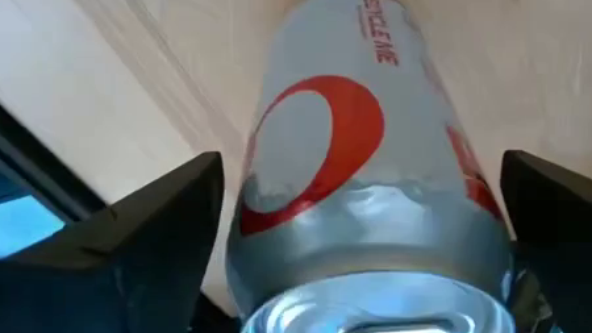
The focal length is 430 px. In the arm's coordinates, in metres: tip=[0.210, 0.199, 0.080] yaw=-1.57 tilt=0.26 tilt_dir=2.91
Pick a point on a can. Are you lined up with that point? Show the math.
Can: at (369, 245)
Where the gripper would land: (367, 176)
Error right in the image ≈ -0.001 m
Error up in the image ≈ 0.011 m (measured in the arm's xy plane; from this camera angle, the point appears below the landing spot)
Image right, in the arm's axes = (cos(yaw), sin(yaw)) = (cos(-1.57), sin(-1.57)) = (0.001, -1.000)
Image up, in the arm's axes = (-sin(yaw), cos(yaw)) = (1.000, 0.001)
Move = error right * image right + error up * image up = -0.001 * (0.001, -1.000) + 0.011 * (1.000, 0.001) = (0.011, 0.001) m
New position = tip + move = (0.210, 0.199) + (0.011, 0.001) = (0.221, 0.200) m
Length of the move = sqrt(0.011^2 + 0.001^2) = 0.011 m
Lined up (within 0.02 m)? 0.011 < 0.02, so yes
